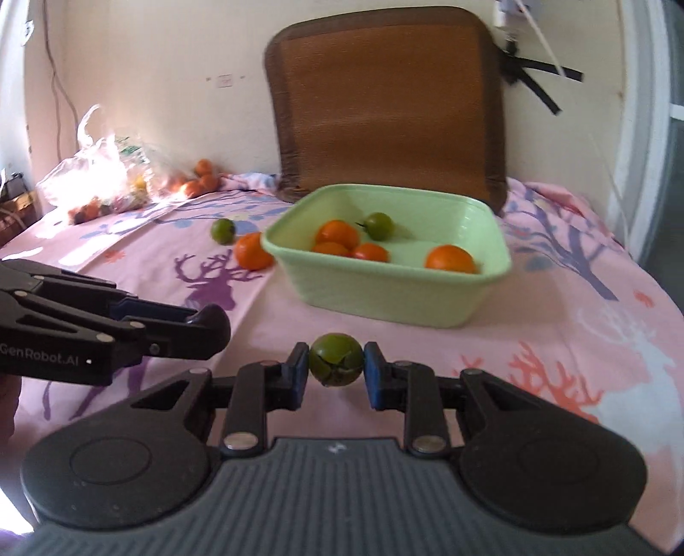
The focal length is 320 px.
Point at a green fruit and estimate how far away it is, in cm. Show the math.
Pixel: (337, 359)
Edges: (336, 333), (336, 386)
Size in the image = 386 - 333 = 53 px
Actual size ≈ 2.2 cm
Distance = focal length · actual size / size in the image = 320 · 2.2 / 53 = 13.3 cm
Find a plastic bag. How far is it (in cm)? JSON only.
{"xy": [98, 171], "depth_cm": 45.7}
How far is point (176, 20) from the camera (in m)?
0.42
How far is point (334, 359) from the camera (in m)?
0.12
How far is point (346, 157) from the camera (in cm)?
49.4
